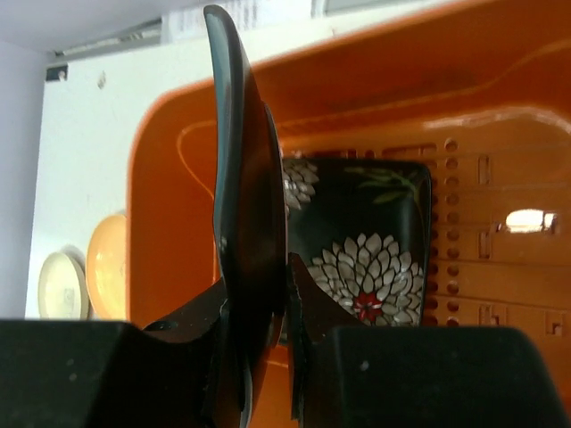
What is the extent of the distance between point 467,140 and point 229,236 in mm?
286

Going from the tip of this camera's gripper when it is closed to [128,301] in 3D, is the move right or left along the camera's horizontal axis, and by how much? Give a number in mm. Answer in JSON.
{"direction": "left", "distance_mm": 144}

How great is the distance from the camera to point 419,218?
12.28 inches

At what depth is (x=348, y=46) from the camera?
22.0cm

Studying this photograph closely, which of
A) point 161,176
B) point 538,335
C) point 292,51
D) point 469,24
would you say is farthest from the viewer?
point 161,176

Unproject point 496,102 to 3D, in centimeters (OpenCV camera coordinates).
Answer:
(17.0, -9.4, 27.9)

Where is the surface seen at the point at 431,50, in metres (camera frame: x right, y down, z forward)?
(0.091, -0.105, 0.216)

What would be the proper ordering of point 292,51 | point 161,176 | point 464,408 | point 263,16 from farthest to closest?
1. point 263,16
2. point 161,176
3. point 292,51
4. point 464,408

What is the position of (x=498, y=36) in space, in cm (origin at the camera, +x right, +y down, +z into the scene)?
(12.1, -10.5, 19.7)

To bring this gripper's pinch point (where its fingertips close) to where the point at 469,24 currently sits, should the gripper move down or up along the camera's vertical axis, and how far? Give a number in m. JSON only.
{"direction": "up", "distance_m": 0.123}

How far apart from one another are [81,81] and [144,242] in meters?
0.59

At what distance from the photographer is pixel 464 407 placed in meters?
0.03

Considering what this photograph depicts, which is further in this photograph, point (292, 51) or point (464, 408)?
point (292, 51)

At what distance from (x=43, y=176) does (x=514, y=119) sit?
945 mm

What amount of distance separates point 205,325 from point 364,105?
27.7cm

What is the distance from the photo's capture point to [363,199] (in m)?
0.34

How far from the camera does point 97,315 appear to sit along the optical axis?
26.60 inches

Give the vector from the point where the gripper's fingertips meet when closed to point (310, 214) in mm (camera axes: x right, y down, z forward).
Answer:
(32, -22, 220)

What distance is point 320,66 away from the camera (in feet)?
0.80

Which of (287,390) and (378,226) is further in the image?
(378,226)

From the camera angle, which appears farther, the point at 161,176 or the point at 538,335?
the point at 161,176

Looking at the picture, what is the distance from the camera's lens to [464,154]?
12.08 inches

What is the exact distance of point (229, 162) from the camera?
0.09 meters

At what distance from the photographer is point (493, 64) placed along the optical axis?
0.749 feet

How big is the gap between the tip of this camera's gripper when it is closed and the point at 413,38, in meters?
0.16

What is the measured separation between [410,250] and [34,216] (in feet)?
3.00

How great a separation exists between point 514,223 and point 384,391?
12.28 inches
